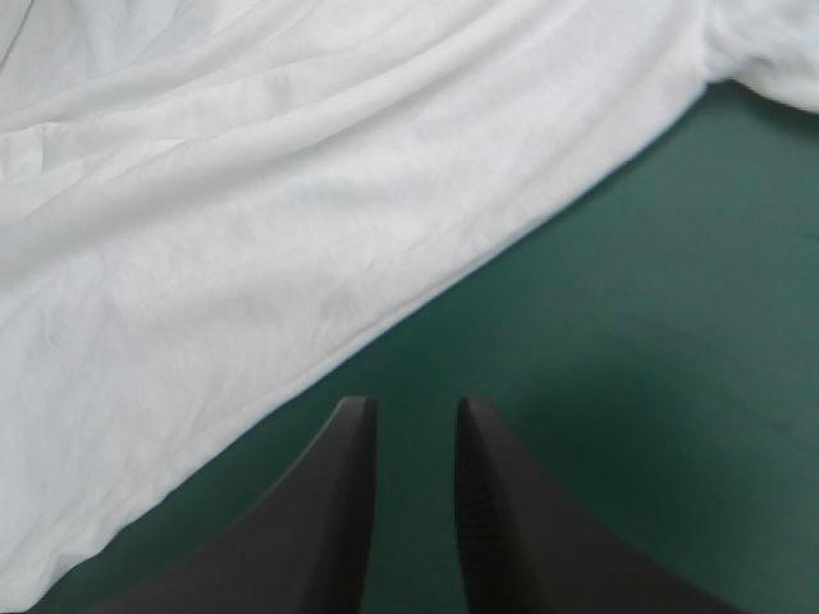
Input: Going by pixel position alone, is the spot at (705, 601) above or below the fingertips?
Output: The spot at (705, 601) appears below the fingertips in the picture.
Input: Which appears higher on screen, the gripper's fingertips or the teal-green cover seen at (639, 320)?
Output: In the shot, the teal-green cover seen at (639, 320) appears higher than the gripper's fingertips.
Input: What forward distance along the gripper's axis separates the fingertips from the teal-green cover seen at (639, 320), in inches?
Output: Approximately 3.3 in.
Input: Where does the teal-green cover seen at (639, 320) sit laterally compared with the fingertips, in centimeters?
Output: Probably 7.2 cm to the right.
